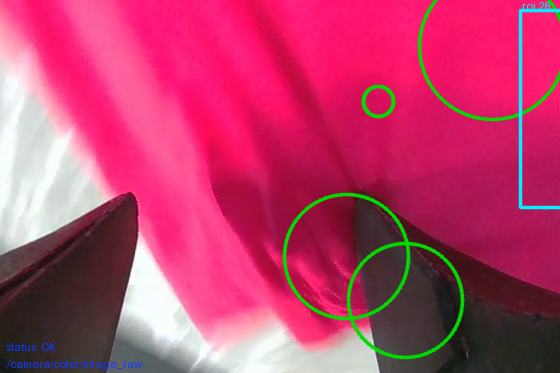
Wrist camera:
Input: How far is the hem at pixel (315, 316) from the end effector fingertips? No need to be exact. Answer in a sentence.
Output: Right now, the hem at pixel (315, 316) is 6cm from the gripper tips.
